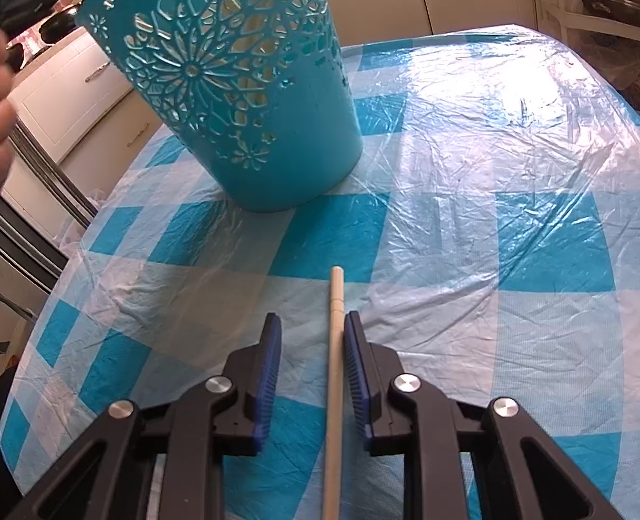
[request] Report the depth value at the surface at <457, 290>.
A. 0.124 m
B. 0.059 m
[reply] A.
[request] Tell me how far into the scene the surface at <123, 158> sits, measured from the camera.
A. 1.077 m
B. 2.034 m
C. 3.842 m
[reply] A.
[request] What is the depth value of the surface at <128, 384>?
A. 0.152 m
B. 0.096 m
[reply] A.
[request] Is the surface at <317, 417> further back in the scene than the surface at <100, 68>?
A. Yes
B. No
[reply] B.
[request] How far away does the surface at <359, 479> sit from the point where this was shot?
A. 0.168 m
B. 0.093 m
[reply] B.
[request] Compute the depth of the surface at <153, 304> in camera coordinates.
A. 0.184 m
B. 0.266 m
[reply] A.
